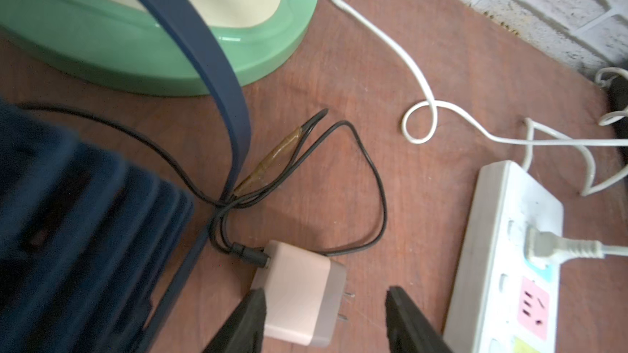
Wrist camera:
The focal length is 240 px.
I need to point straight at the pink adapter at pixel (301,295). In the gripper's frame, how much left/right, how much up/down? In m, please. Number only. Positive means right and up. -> -0.015, -0.031
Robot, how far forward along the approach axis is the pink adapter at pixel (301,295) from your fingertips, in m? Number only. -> 0.020
